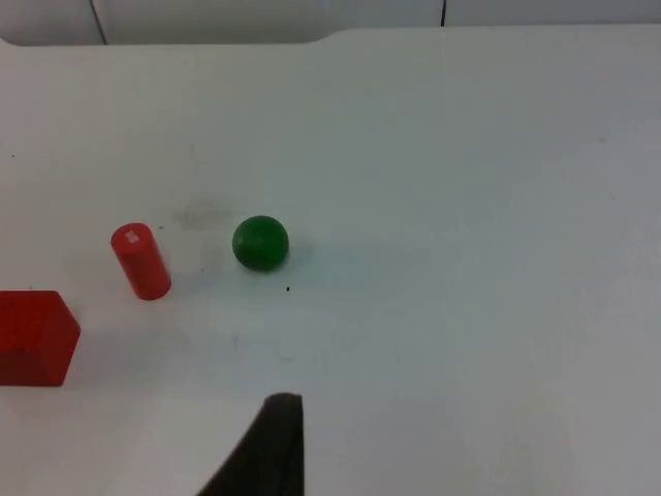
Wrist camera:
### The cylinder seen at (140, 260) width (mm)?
28 millimeters

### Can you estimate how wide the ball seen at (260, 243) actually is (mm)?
43 millimeters

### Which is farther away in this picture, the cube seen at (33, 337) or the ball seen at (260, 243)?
The ball

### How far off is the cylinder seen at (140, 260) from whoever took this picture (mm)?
450 millimeters

